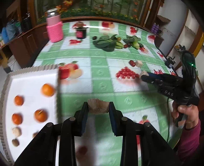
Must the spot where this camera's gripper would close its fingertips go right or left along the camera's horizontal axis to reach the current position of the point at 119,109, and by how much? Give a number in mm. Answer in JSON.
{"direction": "right", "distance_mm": 53}

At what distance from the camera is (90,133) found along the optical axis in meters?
0.148

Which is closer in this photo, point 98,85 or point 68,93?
point 68,93

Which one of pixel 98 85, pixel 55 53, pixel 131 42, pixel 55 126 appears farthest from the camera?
pixel 131 42

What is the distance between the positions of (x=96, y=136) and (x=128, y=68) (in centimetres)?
24.0

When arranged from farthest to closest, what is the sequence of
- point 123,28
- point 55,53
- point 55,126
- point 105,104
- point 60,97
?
point 123,28 > point 55,53 > point 60,97 > point 105,104 > point 55,126

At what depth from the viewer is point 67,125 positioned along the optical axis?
2.53 inches

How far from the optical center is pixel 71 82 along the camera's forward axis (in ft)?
0.698

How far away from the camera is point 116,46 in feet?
1.063

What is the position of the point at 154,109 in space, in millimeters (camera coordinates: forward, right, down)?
(192, 176, 81)

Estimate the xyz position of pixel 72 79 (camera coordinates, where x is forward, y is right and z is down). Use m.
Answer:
(0.218, -0.075, -0.012)

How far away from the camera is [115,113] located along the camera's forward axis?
0.086 metres

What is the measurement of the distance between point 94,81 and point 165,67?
1.439 feet

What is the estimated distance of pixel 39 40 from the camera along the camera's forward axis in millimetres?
883

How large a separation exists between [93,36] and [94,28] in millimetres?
142

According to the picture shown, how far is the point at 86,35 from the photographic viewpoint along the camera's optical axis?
0.381 meters

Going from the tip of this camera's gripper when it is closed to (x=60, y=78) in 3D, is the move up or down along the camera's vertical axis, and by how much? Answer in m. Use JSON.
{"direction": "up", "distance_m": 0.051}

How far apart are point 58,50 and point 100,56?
187mm

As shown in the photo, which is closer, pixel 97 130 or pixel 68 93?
pixel 97 130

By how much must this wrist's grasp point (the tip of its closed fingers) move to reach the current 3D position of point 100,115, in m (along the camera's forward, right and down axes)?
(0.044, 0.006, 0.038)

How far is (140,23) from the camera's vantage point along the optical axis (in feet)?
3.084

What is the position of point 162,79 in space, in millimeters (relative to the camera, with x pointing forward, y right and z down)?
(168, 185, -12)

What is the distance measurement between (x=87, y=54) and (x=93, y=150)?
308 millimetres

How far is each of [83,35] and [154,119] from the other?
0.458 m

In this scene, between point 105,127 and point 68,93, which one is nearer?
point 105,127

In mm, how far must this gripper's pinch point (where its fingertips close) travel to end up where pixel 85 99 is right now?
69

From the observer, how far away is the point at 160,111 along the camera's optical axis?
0.189 m
